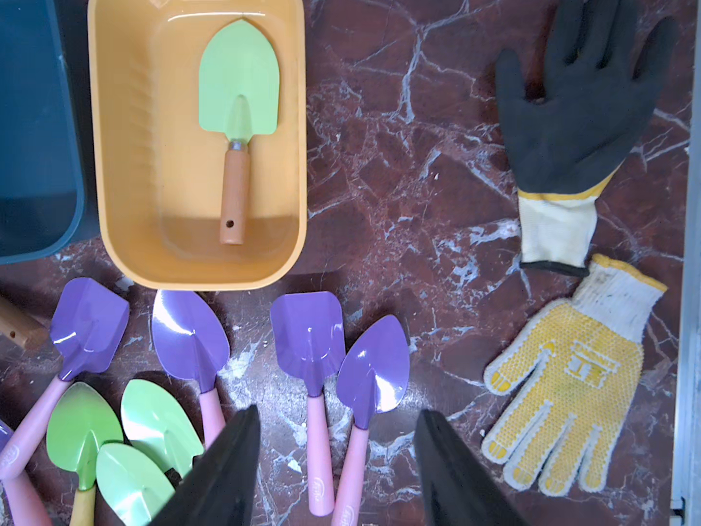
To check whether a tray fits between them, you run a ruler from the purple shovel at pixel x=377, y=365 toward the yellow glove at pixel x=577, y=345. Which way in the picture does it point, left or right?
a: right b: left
a
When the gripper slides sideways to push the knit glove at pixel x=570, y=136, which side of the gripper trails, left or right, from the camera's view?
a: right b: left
b
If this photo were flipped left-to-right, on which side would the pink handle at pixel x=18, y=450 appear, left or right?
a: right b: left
a
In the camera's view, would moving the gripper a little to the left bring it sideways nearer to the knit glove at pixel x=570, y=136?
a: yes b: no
b
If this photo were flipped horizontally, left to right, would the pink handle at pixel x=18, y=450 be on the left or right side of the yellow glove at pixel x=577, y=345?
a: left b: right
b
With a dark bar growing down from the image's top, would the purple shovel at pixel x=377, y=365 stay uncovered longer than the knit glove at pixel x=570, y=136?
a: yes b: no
a
